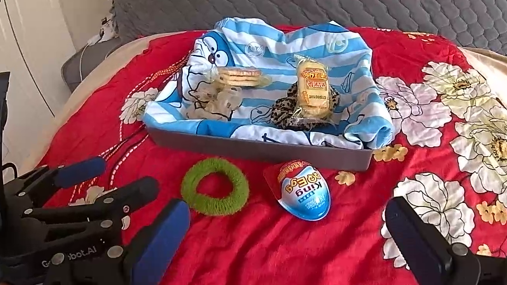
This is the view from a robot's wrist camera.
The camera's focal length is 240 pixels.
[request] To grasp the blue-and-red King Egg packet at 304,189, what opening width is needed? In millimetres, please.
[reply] 51 mm
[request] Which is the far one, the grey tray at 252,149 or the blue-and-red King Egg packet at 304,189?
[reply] the grey tray
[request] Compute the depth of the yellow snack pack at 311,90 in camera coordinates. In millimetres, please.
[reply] 287 mm
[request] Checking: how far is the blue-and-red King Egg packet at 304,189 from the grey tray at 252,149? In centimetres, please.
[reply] 8.7 cm
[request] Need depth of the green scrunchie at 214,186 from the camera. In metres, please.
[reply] 0.264 m
